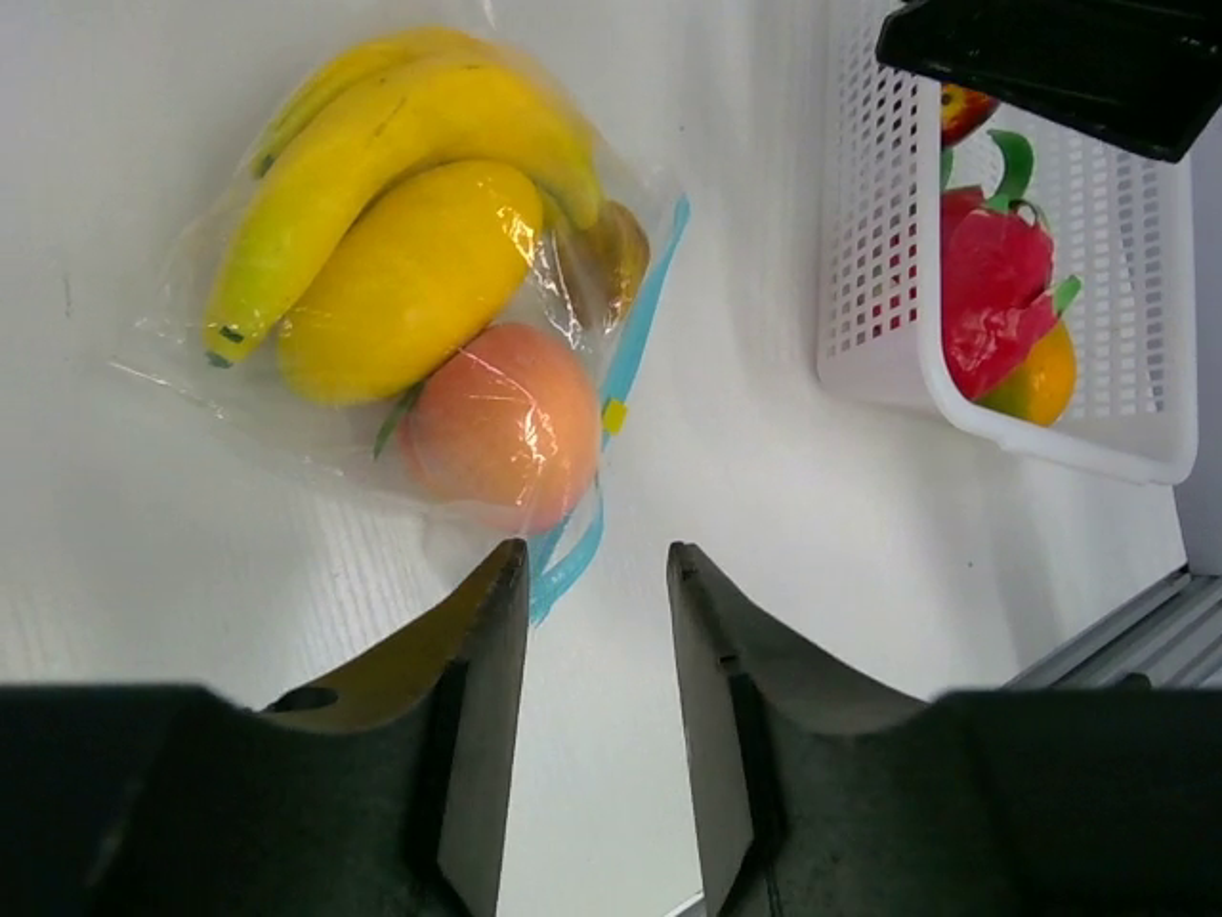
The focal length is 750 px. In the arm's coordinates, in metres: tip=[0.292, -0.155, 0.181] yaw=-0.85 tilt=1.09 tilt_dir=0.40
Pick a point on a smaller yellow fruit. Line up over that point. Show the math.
Smaller yellow fruit: at (426, 268)
Spot straight below the gripper: (383, 563)
Offset right in the image ≈ -0.008 m, after correcting for the viewing angle (in raw pixels, the point is right of the landing spot)
Offset up in the image ≈ 0.097 m
Image right, in the arm's axes = (cos(yaw), sin(yaw)) = (cos(-0.85), sin(-0.85)) = (0.660, -0.751)
Image up, in the arm's axes = (-sin(yaw), cos(yaw)) = (0.751, 0.660)
Move = offset right * image right + offset up * image up = -0.008 * (0.660, -0.751) + 0.097 * (0.751, 0.660) = (0.068, 0.070) m
New position = tip + move = (0.292, -0.155) + (0.068, 0.070) = (0.360, -0.085) m
Length of the move = sqrt(0.068^2 + 0.070^2) = 0.098 m
Lined up already (within 0.02 m)? 0.098 >= 0.02, so no
